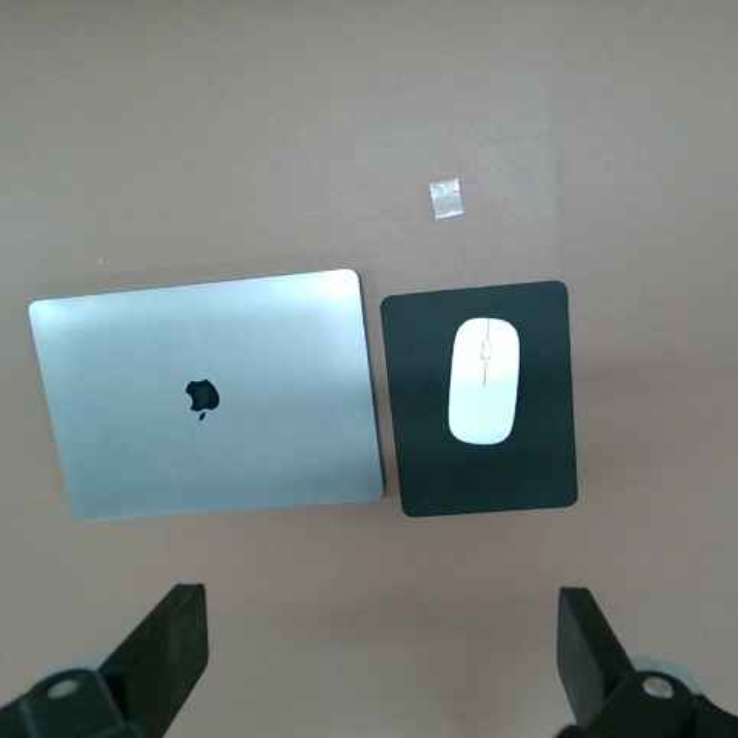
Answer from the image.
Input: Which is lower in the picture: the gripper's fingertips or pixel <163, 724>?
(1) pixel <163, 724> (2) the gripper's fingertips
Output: (1) pixel <163, 724>
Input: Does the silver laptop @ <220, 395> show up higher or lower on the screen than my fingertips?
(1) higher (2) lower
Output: (1) higher
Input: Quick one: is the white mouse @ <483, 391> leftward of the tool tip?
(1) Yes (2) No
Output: (2) No
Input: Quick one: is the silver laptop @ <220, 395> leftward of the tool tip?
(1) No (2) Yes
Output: (2) Yes
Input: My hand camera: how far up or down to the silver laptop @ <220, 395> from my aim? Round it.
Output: Up 1 cm
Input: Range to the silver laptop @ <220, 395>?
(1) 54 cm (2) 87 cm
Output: (1) 54 cm
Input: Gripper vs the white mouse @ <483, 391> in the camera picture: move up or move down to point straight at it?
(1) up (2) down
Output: (1) up
